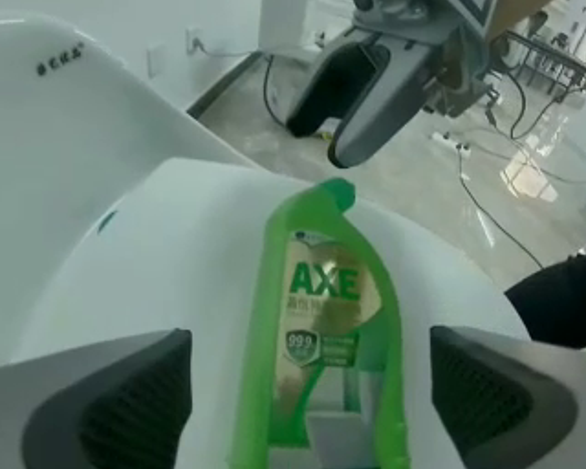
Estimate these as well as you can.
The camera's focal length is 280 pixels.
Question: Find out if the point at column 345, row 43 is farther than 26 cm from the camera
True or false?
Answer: false

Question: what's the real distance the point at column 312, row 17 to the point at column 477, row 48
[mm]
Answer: My estimate is 1269 mm.

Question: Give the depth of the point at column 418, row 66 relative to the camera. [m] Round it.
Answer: Roughly 0.14 m.

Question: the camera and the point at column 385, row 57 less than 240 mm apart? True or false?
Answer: true

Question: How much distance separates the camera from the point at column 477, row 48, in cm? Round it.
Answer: I'd say 14 cm.

